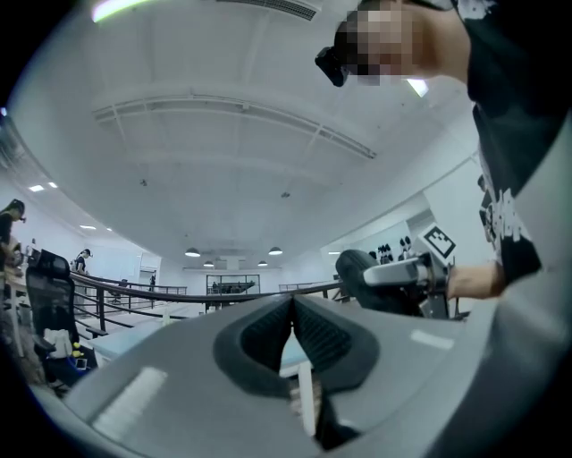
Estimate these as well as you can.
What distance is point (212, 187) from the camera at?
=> Approximately 3.40 m.
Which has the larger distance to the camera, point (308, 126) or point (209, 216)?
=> Point (209, 216).
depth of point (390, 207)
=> Approximately 2.50 m.
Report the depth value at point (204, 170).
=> Approximately 2.82 m.
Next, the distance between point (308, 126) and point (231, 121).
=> Approximately 1.41 m.
